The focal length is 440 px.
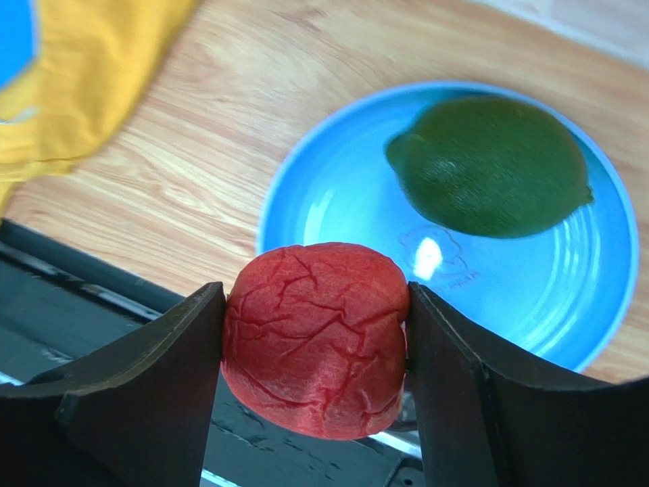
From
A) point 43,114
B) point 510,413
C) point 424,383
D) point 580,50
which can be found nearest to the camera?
point 510,413

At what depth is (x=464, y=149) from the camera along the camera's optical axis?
0.18 metres

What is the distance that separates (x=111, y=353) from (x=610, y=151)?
0.25m

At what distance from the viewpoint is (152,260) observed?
314 millimetres

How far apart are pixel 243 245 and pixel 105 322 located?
0.14 metres

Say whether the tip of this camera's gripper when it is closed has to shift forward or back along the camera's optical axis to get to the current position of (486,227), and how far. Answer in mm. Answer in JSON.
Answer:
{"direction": "forward", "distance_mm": 45}

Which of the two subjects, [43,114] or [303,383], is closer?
[303,383]

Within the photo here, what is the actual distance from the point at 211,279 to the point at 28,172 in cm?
13.6

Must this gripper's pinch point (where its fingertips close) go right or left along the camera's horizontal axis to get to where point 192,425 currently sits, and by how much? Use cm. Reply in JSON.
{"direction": "left", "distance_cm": 2.9}

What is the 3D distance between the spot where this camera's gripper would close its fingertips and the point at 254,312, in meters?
0.03

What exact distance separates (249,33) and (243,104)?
3.9cm

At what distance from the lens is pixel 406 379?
13.8 cm

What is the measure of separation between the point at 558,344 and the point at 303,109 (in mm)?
201

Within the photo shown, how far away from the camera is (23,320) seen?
14.14 inches

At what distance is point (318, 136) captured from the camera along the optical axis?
23.1cm

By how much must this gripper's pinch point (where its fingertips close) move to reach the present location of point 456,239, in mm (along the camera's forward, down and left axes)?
(107, -19, -82)

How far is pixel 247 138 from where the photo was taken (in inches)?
10.46

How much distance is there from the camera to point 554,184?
0.569ft

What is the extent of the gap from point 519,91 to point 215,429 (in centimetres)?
32.5

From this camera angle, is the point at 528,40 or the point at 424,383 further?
the point at 528,40

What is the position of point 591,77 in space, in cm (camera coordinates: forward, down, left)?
(21.7, -8.2, -13.2)

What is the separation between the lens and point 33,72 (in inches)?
10.49

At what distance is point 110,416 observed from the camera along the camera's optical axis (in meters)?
0.07

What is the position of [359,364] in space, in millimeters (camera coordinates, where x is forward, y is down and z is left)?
(121, 34, -10)

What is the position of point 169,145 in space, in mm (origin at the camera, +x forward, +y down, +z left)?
(278, -63, 100)

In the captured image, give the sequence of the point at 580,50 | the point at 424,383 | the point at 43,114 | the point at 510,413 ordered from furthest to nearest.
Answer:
1. the point at 43,114
2. the point at 580,50
3. the point at 424,383
4. the point at 510,413
